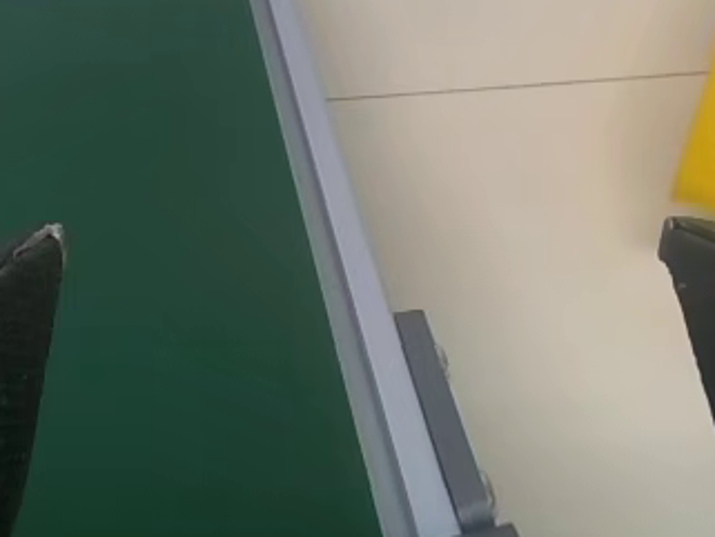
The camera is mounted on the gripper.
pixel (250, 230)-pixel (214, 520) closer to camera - Pixel (214, 520)
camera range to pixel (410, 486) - 13.4 cm
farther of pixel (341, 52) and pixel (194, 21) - Pixel (341, 52)
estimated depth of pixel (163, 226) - 17.3 cm
